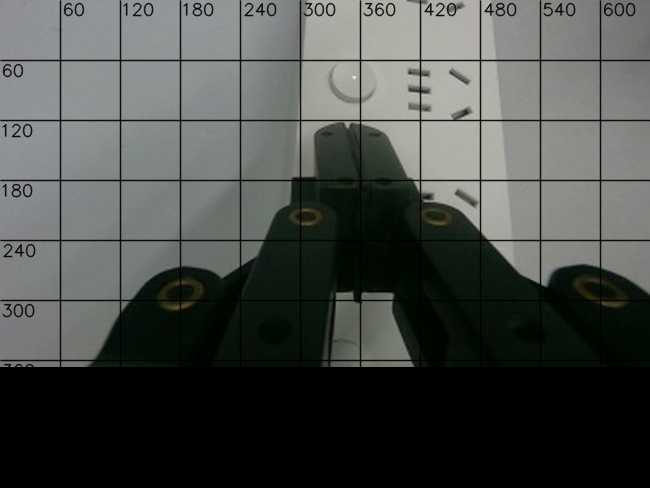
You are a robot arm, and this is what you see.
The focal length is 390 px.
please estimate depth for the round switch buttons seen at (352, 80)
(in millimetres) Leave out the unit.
124

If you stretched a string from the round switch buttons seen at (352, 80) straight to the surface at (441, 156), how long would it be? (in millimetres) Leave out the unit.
37

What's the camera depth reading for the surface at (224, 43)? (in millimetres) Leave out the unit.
156

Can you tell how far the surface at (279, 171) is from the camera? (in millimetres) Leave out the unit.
145

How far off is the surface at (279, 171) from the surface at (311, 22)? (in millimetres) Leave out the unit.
54

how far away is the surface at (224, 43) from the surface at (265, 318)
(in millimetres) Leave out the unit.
132

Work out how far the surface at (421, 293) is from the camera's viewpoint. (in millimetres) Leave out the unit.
69

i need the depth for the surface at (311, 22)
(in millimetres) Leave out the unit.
130

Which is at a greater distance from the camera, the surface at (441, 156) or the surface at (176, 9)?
surface at (176, 9)

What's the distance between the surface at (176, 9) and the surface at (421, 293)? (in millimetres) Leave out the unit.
151

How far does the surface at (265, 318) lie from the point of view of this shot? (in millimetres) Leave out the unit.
53

